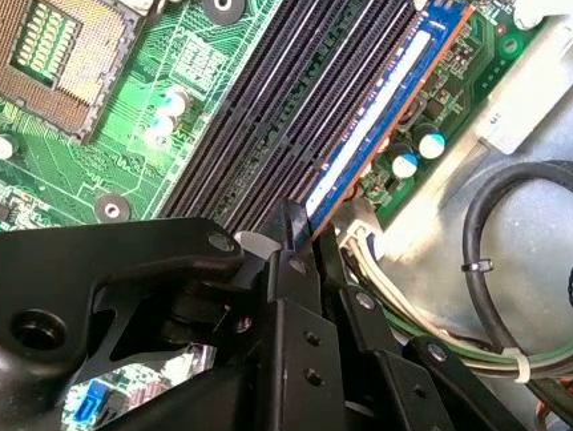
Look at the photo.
more remote of point column 337, row 148 and point column 461, row 406	point column 337, row 148
farther from viewpoint point column 189, row 180 vs point column 363, row 311	point column 189, row 180
distance from point column 41, row 241 to point column 337, row 148	93 mm
